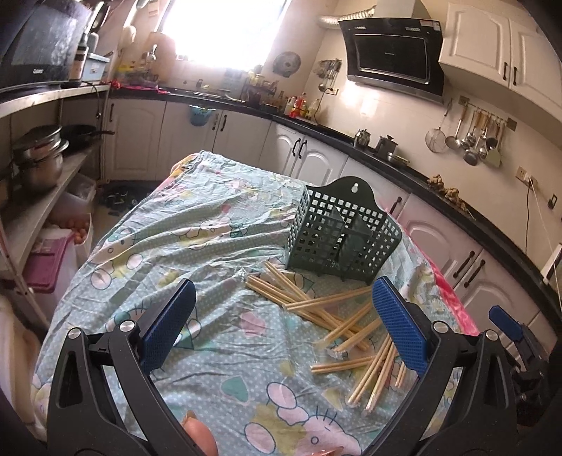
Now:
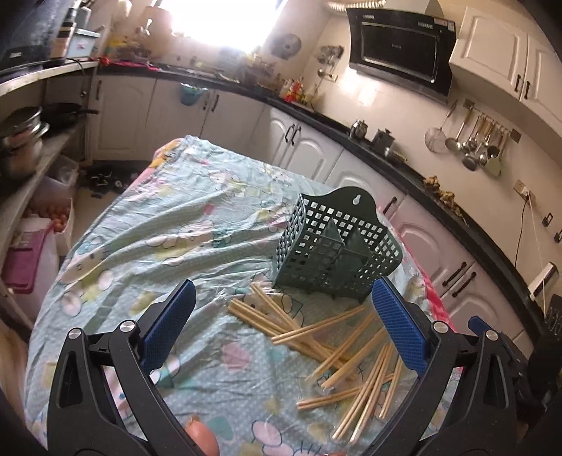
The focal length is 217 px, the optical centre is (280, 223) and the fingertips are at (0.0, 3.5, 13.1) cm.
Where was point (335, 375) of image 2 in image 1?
[347, 342]
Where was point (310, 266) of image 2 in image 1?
[317, 246]
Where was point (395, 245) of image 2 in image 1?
[395, 226]
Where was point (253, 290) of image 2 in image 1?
[268, 268]
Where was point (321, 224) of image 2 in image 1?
[326, 212]
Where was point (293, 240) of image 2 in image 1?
[300, 222]
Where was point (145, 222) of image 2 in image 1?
[169, 217]
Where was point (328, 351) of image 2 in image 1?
[339, 322]
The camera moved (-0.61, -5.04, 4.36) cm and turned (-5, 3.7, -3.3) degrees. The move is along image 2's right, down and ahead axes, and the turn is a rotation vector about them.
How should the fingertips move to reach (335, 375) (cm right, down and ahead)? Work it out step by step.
Match in image 1: (347, 342)
Lens distortion: too large to triangulate
Depth by eye ≈ 20.7 cm
Right of the camera ≈ 6.6 cm
Down from the camera ≈ 18.3 cm
From the fingertips = (right, down, depth) - fingertips = (6.6, 18.3, 20.7) - (0.0, 3.5, 13.1) = (6.6, 14.8, 7.6) cm
Would closing now pinch that exact spot? no
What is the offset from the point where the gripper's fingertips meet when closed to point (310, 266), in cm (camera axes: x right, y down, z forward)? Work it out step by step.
Match in image 1: (317, 246)
Lens distortion: small
Corrected for the turn = (317, 246) rotated by (5, -3.7, 3.3) degrees = (302, 229)
Shift in y = 229 - 266 = -37 px
Pixels from centre = 229 - 223 = 6 px
Depth = (focal length · move down - pixels from centre · move ahead) / shift = (217 · (-5.04) - 6 · 4.36) / (-37) = (-1093.68 - 26.16) / (-37) = -1119.84 / (-37) = 30.3 cm
Right of the camera = (x - centre x) · depth / focal length = (310 - 280) · 30.3 / 217 = 4.2 cm
Down from the camera = (y - centre y) · depth / focal length = (266 - 223) · 30.3 / 217 = 6.0 cm
From the fingertips = (right, down, depth) - fingertips = (4.2, 6.0, 30.3) - (0.0, 3.5, 13.1) = (4.2, 2.5, 17.2) cm
Would closing now pinch that exact spot? no
